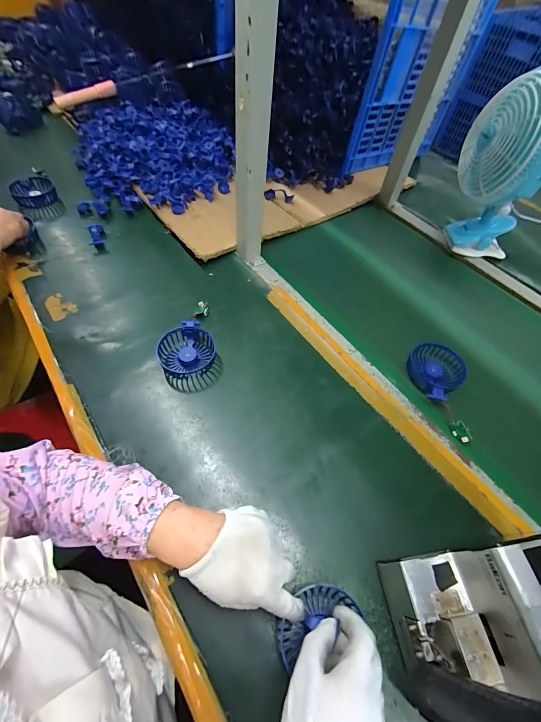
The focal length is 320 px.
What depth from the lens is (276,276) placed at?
0.634 meters

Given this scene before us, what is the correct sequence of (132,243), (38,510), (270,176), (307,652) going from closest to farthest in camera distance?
(307,652) → (38,510) → (132,243) → (270,176)

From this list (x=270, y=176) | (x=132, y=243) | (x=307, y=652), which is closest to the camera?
(x=307, y=652)

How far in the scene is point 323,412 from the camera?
478 millimetres

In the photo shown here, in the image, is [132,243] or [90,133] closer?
[132,243]

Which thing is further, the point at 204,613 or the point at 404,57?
the point at 404,57

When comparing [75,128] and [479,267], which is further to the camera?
[75,128]

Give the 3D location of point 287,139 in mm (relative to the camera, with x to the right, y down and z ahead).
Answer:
(44, -567, 816)

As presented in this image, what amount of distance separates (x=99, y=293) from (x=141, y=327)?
0.380 feet

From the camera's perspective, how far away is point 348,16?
0.949 metres

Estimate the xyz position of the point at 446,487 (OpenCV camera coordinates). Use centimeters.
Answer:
(23.2, 16.7, 41.9)

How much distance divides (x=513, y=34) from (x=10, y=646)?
9.870ft

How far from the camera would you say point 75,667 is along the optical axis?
224 millimetres

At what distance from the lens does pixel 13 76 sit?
3.088 ft

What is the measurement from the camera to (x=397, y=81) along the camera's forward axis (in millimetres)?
721

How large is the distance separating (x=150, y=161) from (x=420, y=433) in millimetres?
792

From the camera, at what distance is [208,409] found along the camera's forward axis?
1.556 ft

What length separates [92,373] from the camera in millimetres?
492

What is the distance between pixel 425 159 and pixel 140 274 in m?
0.939

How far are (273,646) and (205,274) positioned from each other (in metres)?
0.573

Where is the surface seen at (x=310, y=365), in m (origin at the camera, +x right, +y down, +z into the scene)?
(0.065, 0.008, 0.524)

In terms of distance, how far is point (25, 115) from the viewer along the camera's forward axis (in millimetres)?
884

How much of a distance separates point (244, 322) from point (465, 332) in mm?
416
